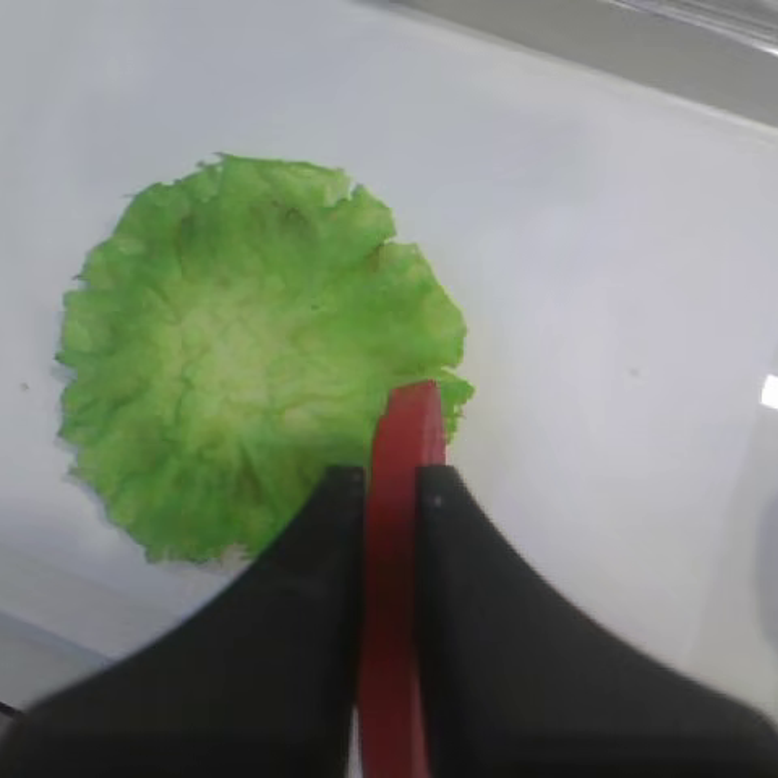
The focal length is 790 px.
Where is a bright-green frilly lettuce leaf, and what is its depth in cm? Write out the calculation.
Pixel: (250, 315)
Edges: (78, 448), (402, 244)
Size in the image = √((402 - 78)² + (448 - 244)²) = 383 px
Actual size ≈ 10.9 cm
Depth = focal length × actual size / size in the image = 790 × 10.9 / 383 = 22.5 cm
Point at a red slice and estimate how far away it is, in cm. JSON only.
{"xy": [409, 438], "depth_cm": 13.7}
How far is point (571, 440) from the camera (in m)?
0.24
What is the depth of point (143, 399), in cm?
22.5
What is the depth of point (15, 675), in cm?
22.8
